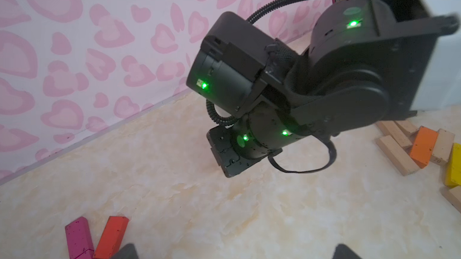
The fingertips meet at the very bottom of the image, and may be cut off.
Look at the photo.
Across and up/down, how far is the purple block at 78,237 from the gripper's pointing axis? left 254 millimetres / down 191 millimetres
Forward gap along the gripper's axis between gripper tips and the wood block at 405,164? 237 millimetres
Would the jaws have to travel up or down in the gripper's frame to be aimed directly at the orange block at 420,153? down
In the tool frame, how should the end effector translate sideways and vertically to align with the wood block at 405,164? right 303 millimetres / down 109 millimetres
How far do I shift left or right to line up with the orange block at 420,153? right 339 millimetres
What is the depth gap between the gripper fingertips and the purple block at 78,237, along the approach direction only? 162 millimetres
